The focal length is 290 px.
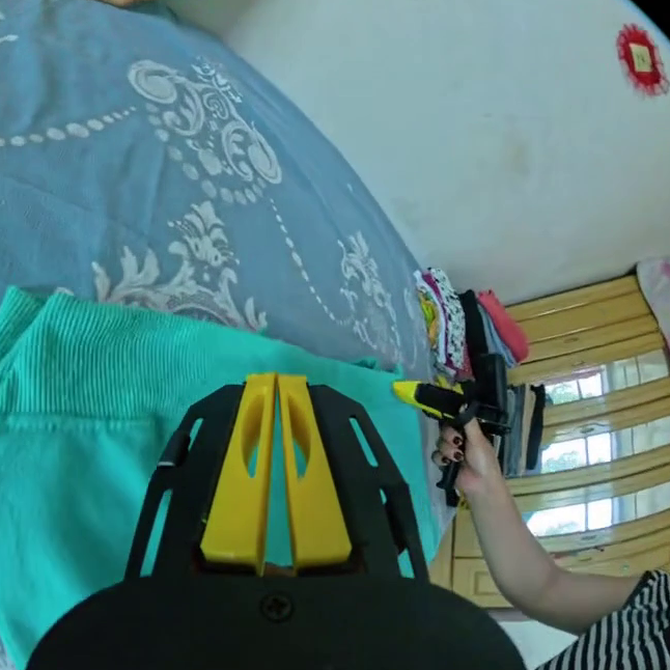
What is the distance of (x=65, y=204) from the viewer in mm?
144

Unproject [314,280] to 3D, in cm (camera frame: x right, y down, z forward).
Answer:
(-2.9, -8.3, 44.1)

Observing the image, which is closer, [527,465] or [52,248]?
[52,248]

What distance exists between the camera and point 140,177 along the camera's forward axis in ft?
0.695

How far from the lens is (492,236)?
1300mm

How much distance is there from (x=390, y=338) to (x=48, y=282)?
0.657m

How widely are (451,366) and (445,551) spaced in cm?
151.7

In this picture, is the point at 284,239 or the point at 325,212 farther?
the point at 325,212

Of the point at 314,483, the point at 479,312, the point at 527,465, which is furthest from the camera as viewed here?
the point at 479,312

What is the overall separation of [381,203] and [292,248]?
2.591 ft

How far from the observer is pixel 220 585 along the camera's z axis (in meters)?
0.039

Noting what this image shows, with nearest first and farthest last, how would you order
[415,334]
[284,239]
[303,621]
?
[303,621] < [284,239] < [415,334]

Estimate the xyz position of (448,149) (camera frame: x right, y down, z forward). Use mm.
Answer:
(396, -620, 855)

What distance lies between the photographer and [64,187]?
145 mm

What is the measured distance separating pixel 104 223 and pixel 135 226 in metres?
0.028

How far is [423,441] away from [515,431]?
83.9 centimetres

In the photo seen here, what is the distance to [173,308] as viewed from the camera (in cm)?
21.1

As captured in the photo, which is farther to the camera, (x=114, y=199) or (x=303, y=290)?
(x=303, y=290)

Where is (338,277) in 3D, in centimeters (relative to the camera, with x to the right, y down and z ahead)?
(0.8, -10.3, 52.5)

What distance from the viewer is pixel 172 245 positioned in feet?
0.745

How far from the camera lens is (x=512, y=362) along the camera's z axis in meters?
1.419

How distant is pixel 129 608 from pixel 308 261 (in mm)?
446

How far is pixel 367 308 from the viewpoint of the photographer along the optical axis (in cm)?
61.8
